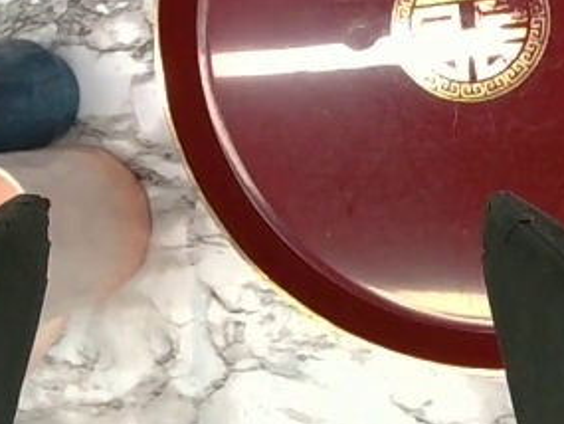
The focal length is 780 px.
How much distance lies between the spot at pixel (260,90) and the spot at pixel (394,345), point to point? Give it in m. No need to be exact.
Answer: 0.14
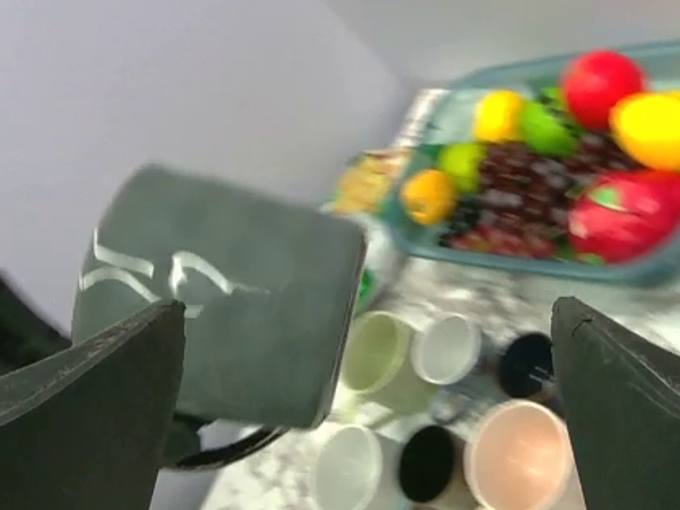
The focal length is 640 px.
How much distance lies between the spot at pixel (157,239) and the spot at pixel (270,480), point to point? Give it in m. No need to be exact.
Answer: 0.64
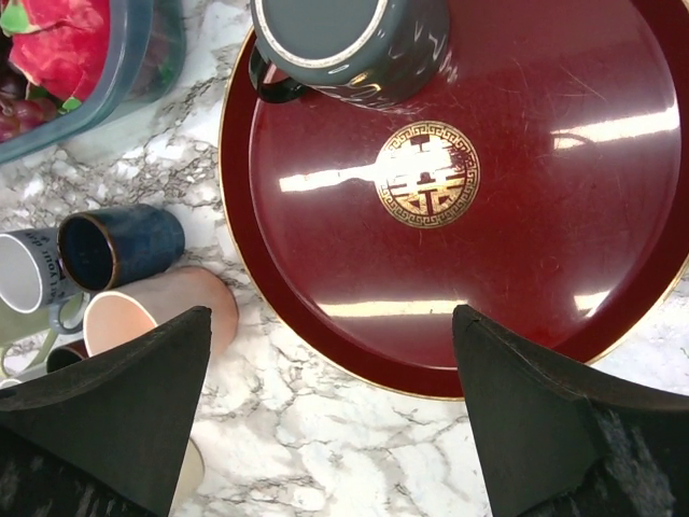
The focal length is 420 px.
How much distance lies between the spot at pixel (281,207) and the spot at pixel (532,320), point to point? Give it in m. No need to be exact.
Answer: 0.20
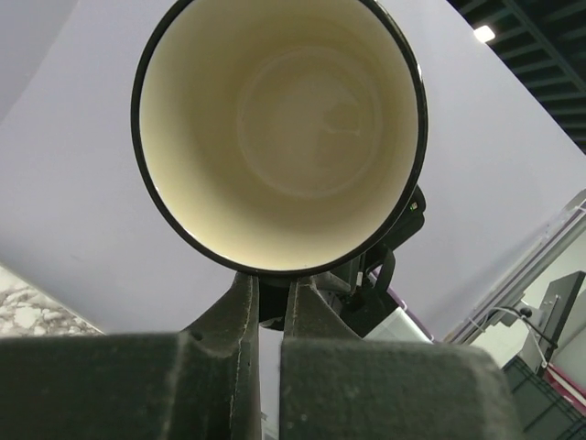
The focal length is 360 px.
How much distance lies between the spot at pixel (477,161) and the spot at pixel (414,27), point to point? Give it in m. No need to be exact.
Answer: 0.29
